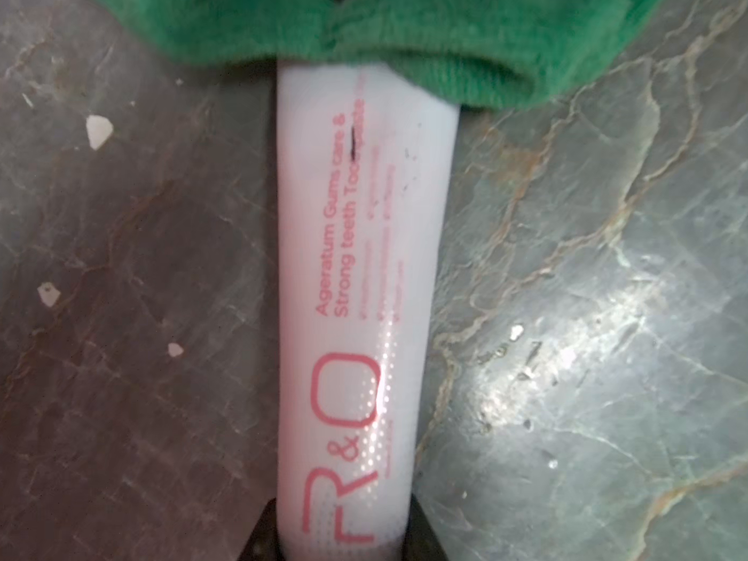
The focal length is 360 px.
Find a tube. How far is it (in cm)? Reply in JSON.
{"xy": [363, 129], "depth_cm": 7.8}
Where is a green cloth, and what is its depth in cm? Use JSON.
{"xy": [502, 73], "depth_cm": 7.9}
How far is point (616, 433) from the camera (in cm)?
9.3
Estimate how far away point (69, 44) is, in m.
0.104
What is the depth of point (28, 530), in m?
0.118
